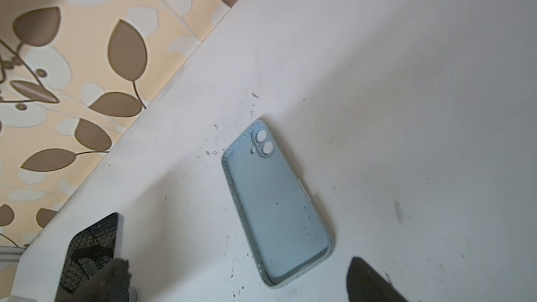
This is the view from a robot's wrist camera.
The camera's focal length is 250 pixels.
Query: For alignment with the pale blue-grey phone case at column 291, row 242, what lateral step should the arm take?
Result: The arm's lateral step to align the jaws with the pale blue-grey phone case is 5.2 centimeters right.
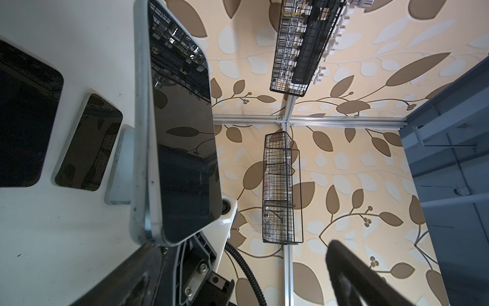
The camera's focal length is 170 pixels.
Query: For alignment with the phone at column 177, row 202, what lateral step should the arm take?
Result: The arm's lateral step to align the jaws with the phone at column 177, row 202 is 4.0 centimeters left.
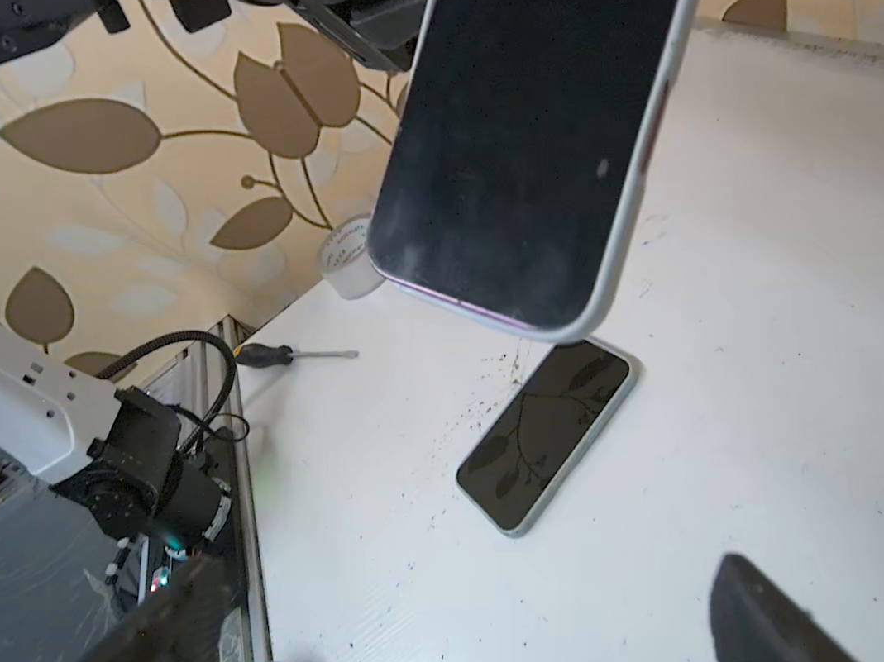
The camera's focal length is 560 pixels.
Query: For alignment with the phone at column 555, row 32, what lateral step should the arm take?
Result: The arm's lateral step to align the jaws with the phone at column 555, row 32 is 2.6 centimeters right.
